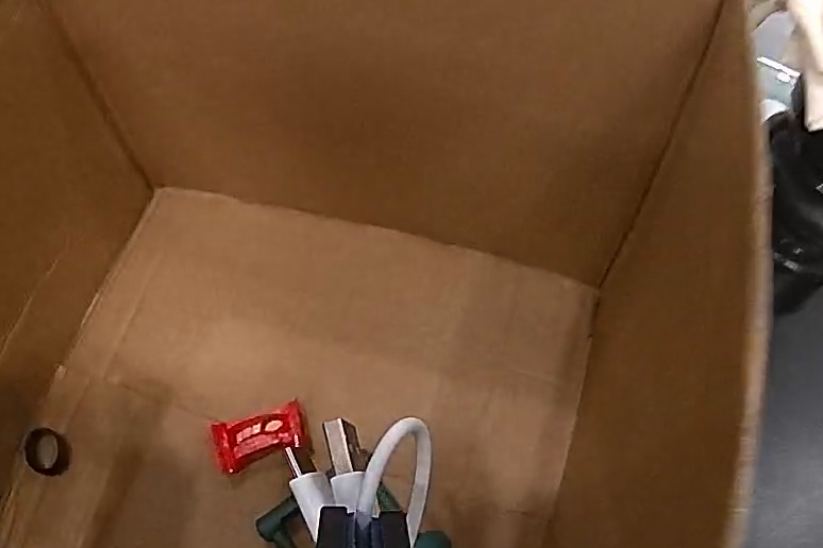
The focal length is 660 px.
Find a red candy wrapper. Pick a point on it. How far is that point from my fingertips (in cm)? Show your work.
Where the fingertips would meet: at (355, 542), depth: about 12.9 cm
Red candy wrapper: at (256, 438), depth: about 31.6 cm
Ahead = object depth - fingertip depth = 31.6 - 12.9 = 18.7 cm
Right of the fingertips: about -4.6 cm
Down from the fingertips: about 0.0 cm
Straight-line distance = sqrt(ahead^2 + right^2 + down^2) = sqrt(18.7^2 + (-4.6)^2 + 0.0^2) = 19.3 cm
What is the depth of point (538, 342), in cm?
33.2
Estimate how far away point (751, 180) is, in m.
0.126
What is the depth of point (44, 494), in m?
0.326
